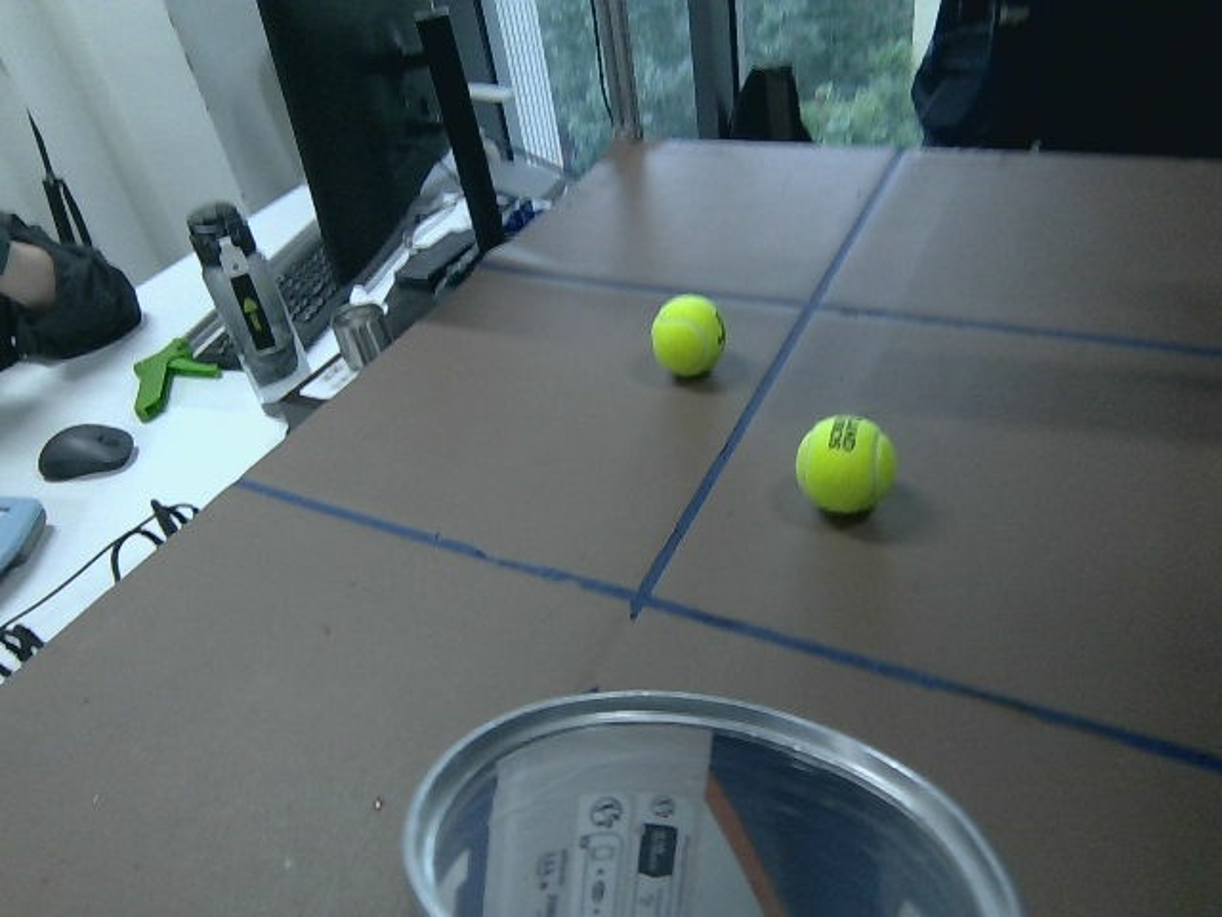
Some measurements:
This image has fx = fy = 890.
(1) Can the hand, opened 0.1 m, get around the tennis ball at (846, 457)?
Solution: Yes
